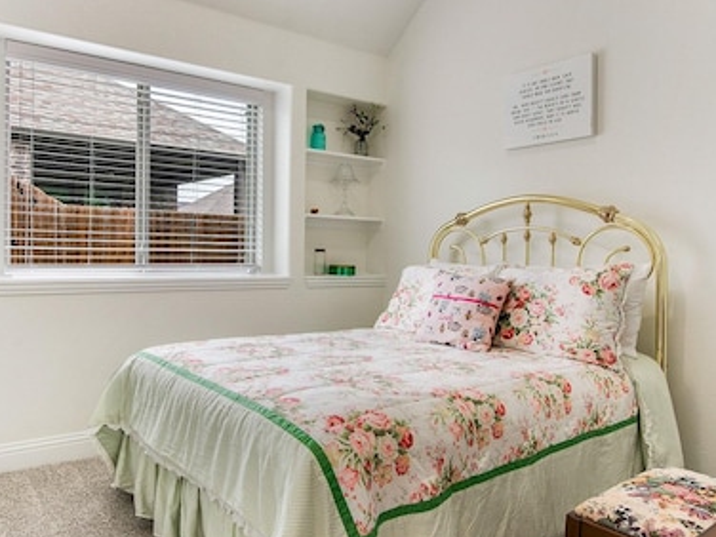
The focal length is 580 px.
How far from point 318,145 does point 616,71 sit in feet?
5.95

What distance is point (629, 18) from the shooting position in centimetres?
278

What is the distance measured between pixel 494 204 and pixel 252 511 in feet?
7.45

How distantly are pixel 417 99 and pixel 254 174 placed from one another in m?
1.21

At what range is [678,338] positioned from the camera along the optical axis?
270 centimetres

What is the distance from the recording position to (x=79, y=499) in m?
2.39

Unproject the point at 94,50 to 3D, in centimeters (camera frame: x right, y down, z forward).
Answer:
(-142, -117, 293)

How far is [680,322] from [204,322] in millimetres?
2397

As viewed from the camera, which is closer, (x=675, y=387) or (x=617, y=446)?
(x=617, y=446)

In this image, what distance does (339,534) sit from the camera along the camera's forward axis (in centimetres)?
137

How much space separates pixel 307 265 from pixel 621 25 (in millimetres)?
2302

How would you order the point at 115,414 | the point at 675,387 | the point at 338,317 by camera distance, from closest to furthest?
the point at 115,414 → the point at 675,387 → the point at 338,317

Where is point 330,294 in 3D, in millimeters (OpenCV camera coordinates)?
(-199, 166, 3889)

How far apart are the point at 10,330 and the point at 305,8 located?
8.09 feet

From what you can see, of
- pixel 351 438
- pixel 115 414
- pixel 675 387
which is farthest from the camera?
pixel 675 387

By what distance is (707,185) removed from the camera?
2.58 meters

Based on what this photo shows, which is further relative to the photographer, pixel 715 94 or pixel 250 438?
pixel 715 94

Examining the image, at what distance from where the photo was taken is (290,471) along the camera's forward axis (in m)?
1.40

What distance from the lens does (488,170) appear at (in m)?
3.41

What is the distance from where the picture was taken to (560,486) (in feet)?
6.80

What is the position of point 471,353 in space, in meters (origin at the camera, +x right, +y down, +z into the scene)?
(0.46, 0.34, 2.45)

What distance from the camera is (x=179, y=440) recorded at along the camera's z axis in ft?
6.11

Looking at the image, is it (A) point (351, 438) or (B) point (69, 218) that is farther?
(B) point (69, 218)
